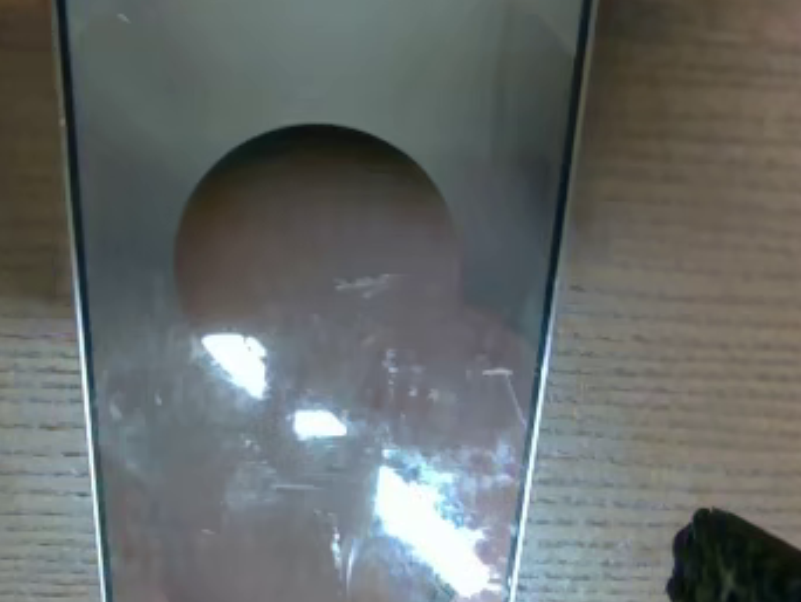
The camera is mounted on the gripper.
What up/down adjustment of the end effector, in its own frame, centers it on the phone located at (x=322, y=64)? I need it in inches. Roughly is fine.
Up by 2 in.
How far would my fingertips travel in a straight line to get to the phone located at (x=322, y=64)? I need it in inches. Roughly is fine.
Roughly 3 in.
